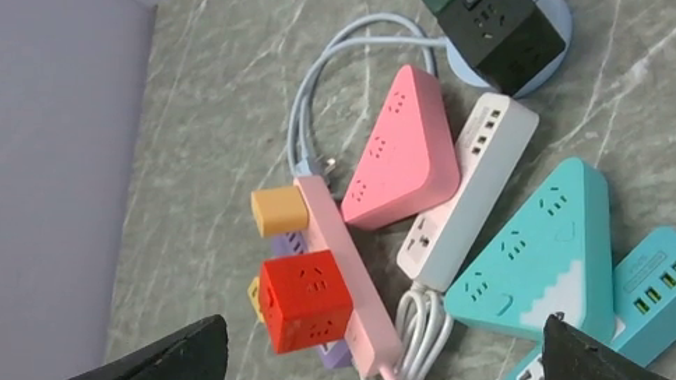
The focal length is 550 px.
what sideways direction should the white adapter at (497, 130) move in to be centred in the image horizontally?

left

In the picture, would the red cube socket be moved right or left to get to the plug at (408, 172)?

right

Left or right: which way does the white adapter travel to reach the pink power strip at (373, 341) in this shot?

left

